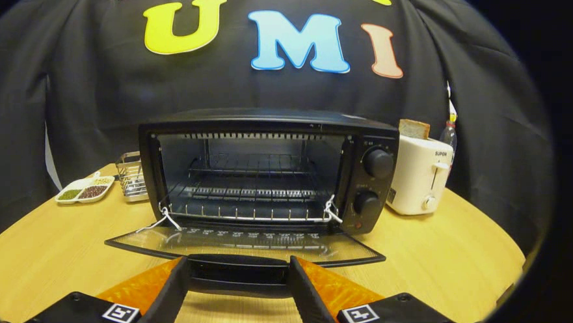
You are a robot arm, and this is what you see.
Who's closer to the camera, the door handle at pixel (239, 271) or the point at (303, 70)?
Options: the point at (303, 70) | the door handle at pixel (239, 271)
the door handle at pixel (239, 271)
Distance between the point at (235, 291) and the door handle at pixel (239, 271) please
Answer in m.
0.019 meters.
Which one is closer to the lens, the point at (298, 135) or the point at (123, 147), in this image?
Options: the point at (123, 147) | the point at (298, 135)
the point at (298, 135)
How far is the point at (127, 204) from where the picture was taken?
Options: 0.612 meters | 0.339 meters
0.339 meters
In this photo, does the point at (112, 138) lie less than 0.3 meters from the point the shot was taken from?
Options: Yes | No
No
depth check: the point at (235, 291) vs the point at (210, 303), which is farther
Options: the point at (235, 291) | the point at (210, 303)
the point at (210, 303)
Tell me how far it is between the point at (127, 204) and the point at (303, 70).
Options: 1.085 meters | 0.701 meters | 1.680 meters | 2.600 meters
0.701 meters
